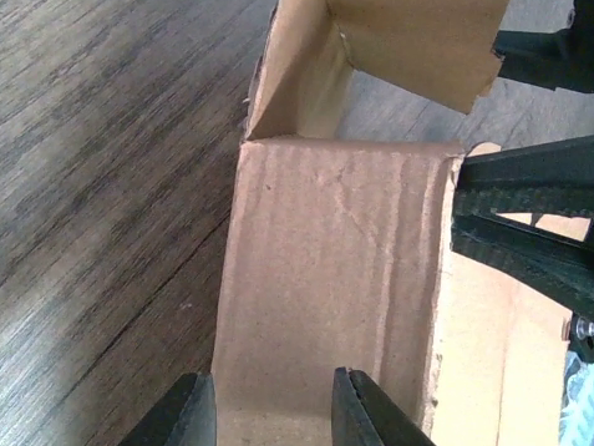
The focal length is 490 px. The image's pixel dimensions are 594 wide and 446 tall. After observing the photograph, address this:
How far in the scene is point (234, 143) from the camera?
0.572 ft

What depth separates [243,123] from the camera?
0.176 m

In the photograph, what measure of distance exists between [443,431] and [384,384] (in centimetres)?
17.7

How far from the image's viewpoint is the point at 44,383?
137mm

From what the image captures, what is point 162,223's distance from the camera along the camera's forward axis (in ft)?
0.519

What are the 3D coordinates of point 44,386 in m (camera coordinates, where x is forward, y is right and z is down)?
(0.137, -0.073, 0.047)

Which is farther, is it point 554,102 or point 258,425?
point 554,102

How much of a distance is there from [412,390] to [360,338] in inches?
0.55

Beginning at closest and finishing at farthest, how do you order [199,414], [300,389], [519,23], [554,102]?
[199,414] < [300,389] < [519,23] < [554,102]

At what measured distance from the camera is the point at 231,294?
0.351ft

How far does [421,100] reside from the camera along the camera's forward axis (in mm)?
237

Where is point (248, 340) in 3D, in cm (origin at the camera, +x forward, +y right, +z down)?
(10.5, -1.1, 2.5)

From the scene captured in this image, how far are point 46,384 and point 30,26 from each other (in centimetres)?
10.3

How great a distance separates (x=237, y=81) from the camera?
175mm

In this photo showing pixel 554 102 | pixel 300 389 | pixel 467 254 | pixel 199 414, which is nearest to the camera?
pixel 199 414

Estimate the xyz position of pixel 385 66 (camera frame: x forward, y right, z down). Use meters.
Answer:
(0.152, 0.027, -0.048)

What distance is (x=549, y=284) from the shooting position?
12.1 centimetres

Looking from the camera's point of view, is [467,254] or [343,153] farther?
[467,254]

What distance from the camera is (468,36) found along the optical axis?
0.407 ft

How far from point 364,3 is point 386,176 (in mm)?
55

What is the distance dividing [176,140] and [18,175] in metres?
0.050

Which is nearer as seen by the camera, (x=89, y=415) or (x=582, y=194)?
(x=582, y=194)

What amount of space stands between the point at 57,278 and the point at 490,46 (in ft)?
0.440
